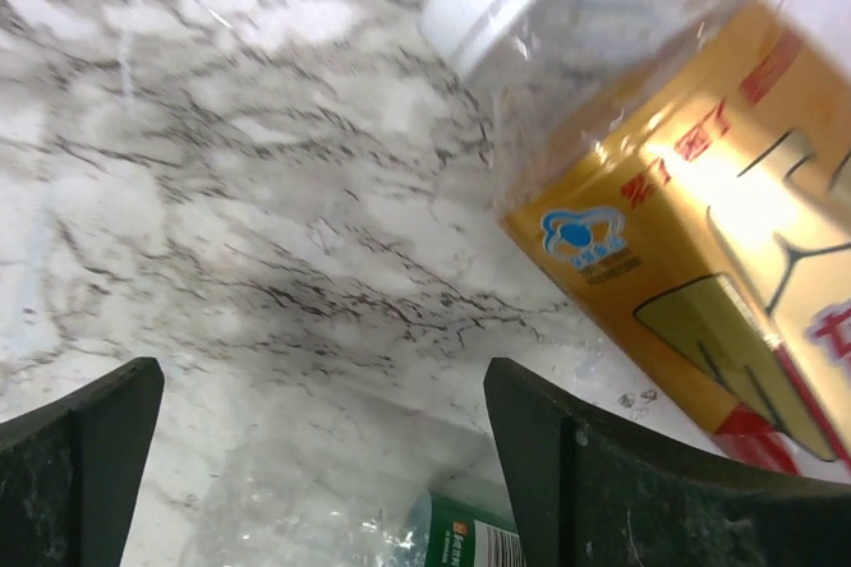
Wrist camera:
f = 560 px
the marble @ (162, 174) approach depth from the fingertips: 2.5 in
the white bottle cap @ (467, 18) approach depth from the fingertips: 1.3 in
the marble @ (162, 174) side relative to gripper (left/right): Left
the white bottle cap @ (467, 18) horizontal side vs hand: Right
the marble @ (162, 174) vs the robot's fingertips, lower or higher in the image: Higher
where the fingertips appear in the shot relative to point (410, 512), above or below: Above
